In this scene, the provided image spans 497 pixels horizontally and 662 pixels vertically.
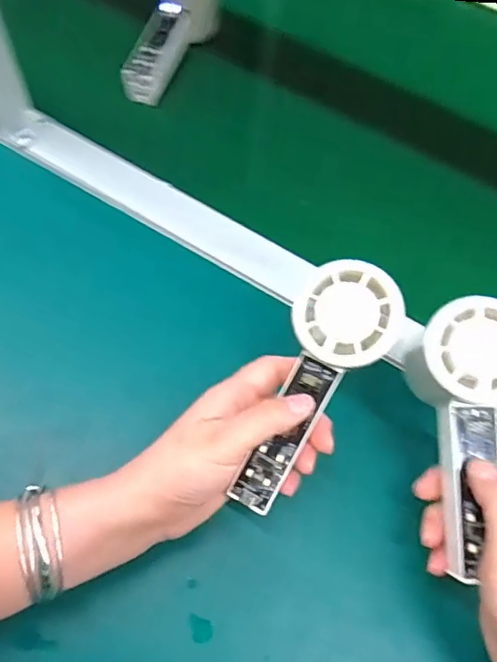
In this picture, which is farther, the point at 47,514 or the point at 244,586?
the point at 244,586

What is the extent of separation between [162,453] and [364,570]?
152mm

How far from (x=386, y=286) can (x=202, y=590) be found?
215 mm

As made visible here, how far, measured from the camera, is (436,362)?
0.952ft

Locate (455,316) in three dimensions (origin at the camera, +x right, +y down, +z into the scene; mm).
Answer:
(113, -7, 296)

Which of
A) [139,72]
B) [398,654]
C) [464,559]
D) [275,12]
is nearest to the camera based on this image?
[464,559]

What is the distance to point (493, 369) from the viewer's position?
287 mm

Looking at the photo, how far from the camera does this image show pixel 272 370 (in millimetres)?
328

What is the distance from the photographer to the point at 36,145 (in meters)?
0.489

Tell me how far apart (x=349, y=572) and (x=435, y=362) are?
0.472 feet

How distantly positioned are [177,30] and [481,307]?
41.0 centimetres

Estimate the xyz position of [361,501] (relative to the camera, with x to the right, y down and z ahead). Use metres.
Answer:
(0.074, 0.112, 0.342)

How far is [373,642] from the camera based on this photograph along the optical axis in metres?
0.308

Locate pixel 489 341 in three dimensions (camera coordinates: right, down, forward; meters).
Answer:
(0.130, 0.006, 0.291)

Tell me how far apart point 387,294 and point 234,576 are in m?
0.197

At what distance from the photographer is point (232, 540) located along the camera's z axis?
1.092 ft

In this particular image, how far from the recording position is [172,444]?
28.6 cm

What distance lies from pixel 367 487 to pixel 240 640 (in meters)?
0.125

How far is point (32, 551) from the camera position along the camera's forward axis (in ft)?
0.882

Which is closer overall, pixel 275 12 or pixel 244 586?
pixel 244 586

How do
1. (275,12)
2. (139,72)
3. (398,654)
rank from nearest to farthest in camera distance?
(398,654)
(139,72)
(275,12)

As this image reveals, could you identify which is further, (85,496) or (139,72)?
(139,72)

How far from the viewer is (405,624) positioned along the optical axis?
311 millimetres
